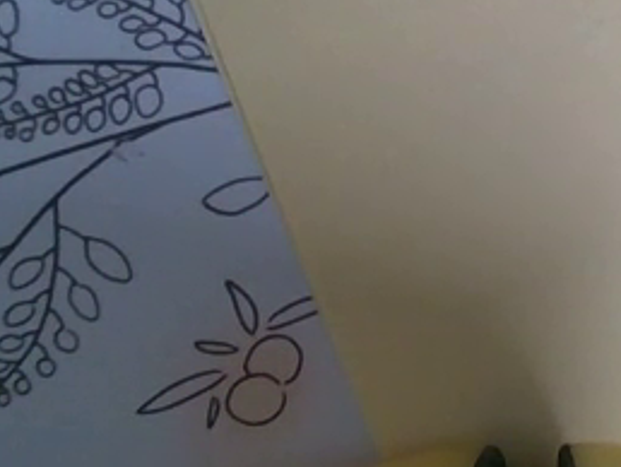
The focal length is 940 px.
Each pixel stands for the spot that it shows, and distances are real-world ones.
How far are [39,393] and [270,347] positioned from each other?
20 millimetres

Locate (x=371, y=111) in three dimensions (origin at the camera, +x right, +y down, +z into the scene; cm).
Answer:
(0.6, -1.1, 8.6)

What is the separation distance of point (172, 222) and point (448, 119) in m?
0.026

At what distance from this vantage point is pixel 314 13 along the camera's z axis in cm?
8.4

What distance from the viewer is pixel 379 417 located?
0.299 feet

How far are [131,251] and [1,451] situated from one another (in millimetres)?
20

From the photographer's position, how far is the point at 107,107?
0.084 metres

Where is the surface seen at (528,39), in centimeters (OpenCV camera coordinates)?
(2.0, -1.8, 8.5)

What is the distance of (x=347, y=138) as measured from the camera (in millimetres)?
86

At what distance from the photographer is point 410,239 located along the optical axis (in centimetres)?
8.8

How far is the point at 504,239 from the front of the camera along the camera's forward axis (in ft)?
0.291

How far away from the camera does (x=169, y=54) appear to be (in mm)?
84

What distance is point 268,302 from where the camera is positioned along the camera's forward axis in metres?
0.088

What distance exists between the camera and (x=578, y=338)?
0.299ft

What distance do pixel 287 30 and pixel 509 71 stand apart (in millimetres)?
21

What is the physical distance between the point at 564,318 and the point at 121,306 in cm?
4.1

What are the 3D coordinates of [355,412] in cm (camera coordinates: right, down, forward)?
(0.4, 1.7, 9.1)
